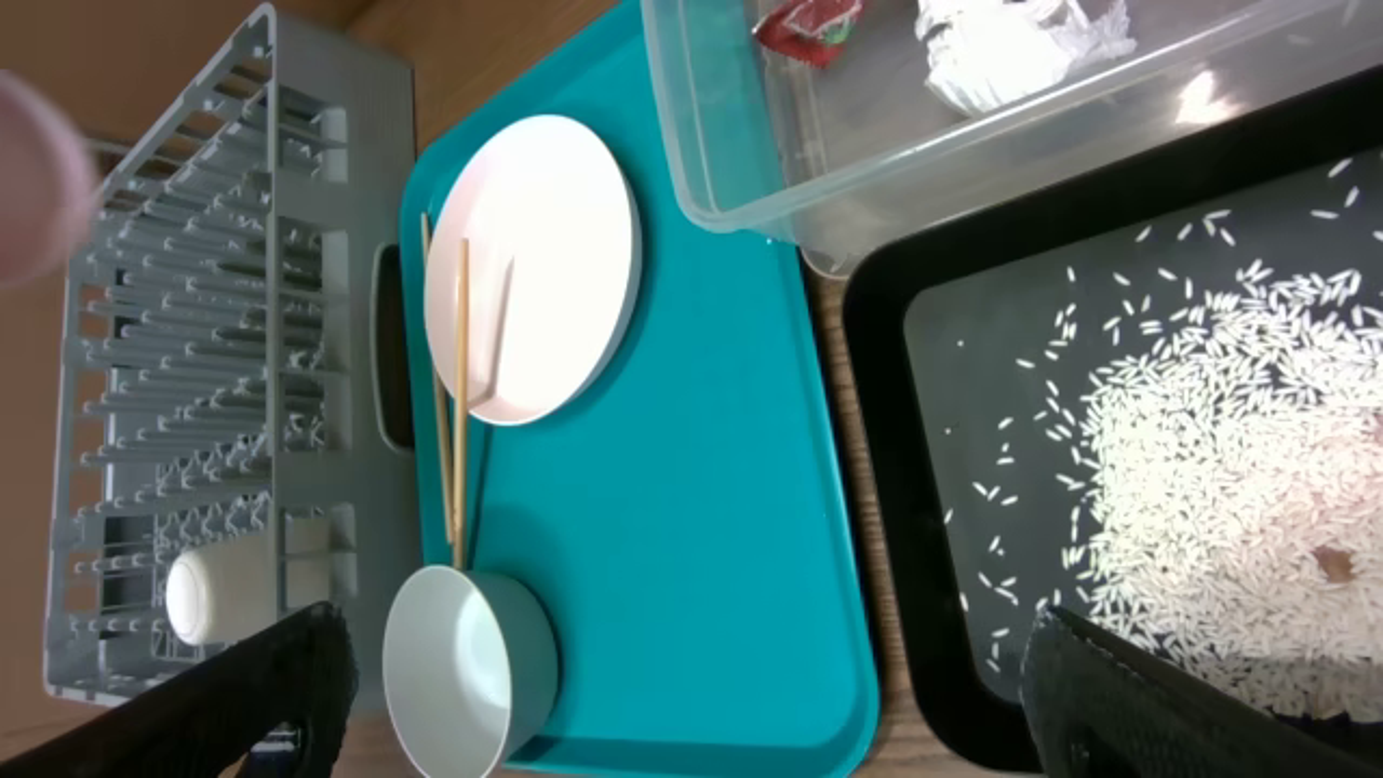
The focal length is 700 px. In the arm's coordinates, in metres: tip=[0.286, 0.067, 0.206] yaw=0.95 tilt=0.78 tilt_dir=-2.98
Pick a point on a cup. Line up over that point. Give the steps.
Cup: at (467, 629)
Where the gripper would land: (1007, 524)
Offset right in the image ≈ -0.325 m
Offset up in the image ≈ -0.087 m
Image right, in the arm's axes = (cos(yaw), sin(yaw)) = (cos(0.95), sin(0.95)) = (0.582, 0.813)
Image up, in the arm's axes = (-sin(yaw), cos(yaw)) = (-0.813, 0.582)
Move = offset right × image right + offset up × image up = -0.325 × (0.582, 0.813) + (-0.087) × (-0.813, 0.582) = (-0.118, -0.315) m
Goal = tip + move = (0.286, 0.067) + (-0.118, -0.315) = (0.168, -0.248) m
Distance to move = √((-0.118)² + (-0.315)²) = 0.336 m
Lined up already (within 0.02 m)? 0.336 ≥ 0.02, so no
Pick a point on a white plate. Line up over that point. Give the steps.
White plate: at (541, 208)
Where the gripper would land: (1007, 524)
Offset right in the image ≈ -0.261 m
Offset up in the image ≈ 0.177 m
Image right, in the arm's axes = (cos(yaw), sin(yaw)) = (cos(0.95), sin(0.95)) = (0.582, 0.813)
Image up, in the arm's axes = (-sin(yaw), cos(yaw)) = (-0.813, 0.582)
Move = offset right × image right + offset up × image up = -0.261 × (0.582, 0.813) + 0.177 × (-0.813, 0.582) = (-0.296, -0.109) m
Goal = tip + move = (0.286, 0.067) + (-0.296, -0.109) = (-0.010, -0.042) m
Distance to move = √((-0.296)² + (-0.109)²) = 0.315 m
Lined up already (within 0.02 m)? 0.315 ≥ 0.02, so no
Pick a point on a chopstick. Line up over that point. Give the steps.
Chopstick: at (439, 390)
Where the gripper would land: (1007, 524)
Offset right in the image ≈ -0.356 m
Offset up in the image ≈ 0.069 m
Image right, in the arm's axes = (cos(yaw), sin(yaw)) = (cos(0.95), sin(0.95)) = (0.582, 0.813)
Image up, in the arm's axes = (-sin(yaw), cos(yaw)) = (-0.813, 0.582)
Move = offset right × image right + offset up × image up = -0.356 × (0.582, 0.813) + 0.069 × (-0.813, 0.582) = (-0.263, -0.249) m
Goal = tip + move = (0.286, 0.067) + (-0.263, -0.249) = (0.023, -0.182) m
Distance to move = √((-0.263)² + (-0.249)²) = 0.362 m
Lined up already (within 0.02 m)? 0.362 ≥ 0.02, so no
